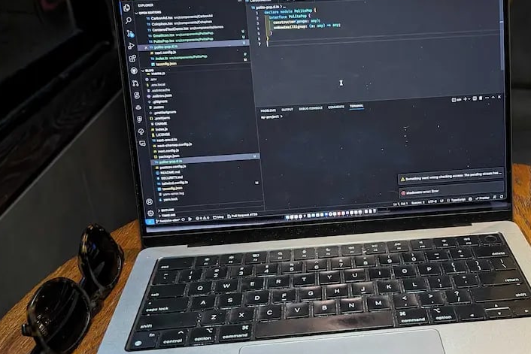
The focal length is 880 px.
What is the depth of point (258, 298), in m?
0.61
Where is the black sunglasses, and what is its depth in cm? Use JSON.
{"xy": [71, 301], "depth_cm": 59.9}
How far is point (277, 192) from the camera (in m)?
0.68
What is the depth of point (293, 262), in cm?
65.0
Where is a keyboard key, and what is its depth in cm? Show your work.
Position in the image: (323, 324)
Endpoints: (253, 331), (392, 319)
Apparent size = √((392 - 253)² + (331 - 319)²) = 140 px
Physical size ≈ 9.3 cm
Distance from the camera = focal length × physical size / apparent size = 880 × 9.3 / 140 = 58.5 cm
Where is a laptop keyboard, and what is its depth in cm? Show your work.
Position in the image: (329, 291)
Endpoints: (141, 310), (523, 277)
Apparent size = √((523 - 141)² + (310 - 277)²) = 383 px
Physical size ≈ 27.0 cm
Distance from the camera = focal length × physical size / apparent size = 880 × 27.0 / 383 = 62.0 cm
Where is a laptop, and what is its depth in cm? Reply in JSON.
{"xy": [325, 228], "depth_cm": 68.1}
